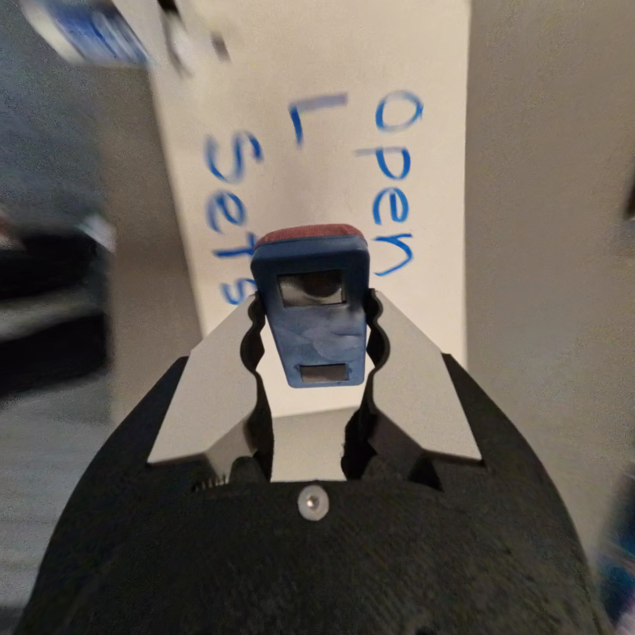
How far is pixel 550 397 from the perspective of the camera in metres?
0.271

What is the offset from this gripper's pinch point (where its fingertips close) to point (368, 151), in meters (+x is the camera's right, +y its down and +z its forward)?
(0.042, -0.118, 0.057)

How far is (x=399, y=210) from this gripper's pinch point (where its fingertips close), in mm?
123

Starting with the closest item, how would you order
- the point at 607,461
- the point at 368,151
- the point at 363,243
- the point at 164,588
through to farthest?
1. the point at 164,588
2. the point at 363,243
3. the point at 368,151
4. the point at 607,461

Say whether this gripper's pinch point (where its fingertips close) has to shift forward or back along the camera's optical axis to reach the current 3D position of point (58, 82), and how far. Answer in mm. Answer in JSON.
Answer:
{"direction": "forward", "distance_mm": 573}

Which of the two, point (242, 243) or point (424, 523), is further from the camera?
point (242, 243)

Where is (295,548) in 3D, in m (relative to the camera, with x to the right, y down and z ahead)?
(-0.004, 0.039, 0.044)

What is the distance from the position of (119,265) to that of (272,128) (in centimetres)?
15.9

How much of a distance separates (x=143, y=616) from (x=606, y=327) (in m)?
0.384

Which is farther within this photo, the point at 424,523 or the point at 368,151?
the point at 368,151

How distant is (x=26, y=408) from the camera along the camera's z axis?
37.92 inches

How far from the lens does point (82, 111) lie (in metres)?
0.738

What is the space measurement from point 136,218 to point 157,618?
0.236 metres

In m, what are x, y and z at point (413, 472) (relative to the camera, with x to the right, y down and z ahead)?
(0.024, 0.038, 0.065)

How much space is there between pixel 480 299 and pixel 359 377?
0.151 metres

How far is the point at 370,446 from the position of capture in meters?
0.076

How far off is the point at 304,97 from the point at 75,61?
0.156 m

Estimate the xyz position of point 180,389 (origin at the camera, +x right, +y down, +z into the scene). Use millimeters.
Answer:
(-41, 21, 79)

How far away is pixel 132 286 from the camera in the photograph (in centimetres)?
21.6

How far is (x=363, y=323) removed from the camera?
14.4 cm

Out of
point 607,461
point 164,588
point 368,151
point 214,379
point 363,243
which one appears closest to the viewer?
point 164,588

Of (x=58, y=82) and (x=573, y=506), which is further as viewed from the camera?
(x=58, y=82)

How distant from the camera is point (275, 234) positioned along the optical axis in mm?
125

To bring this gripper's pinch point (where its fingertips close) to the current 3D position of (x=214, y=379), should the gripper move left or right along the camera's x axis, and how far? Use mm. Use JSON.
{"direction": "left", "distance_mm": 30}

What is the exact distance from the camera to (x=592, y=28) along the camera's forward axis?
0.686 ft

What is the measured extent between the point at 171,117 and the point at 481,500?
10.46 inches

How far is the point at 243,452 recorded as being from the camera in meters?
0.071
